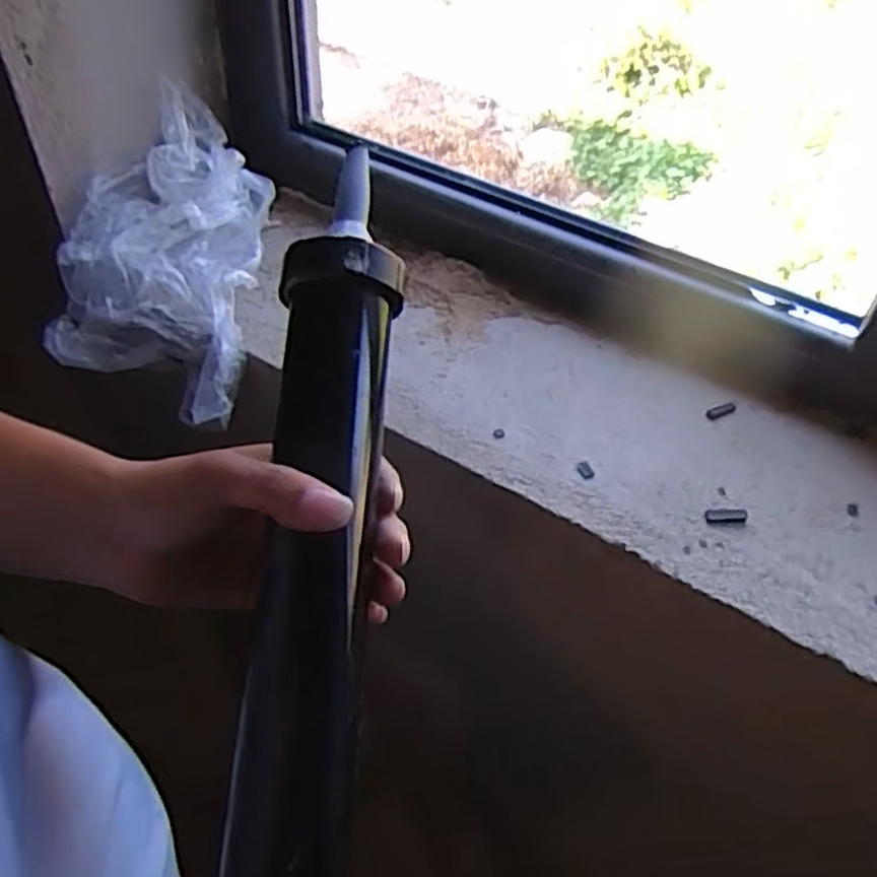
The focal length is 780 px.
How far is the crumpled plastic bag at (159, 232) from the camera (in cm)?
72.4
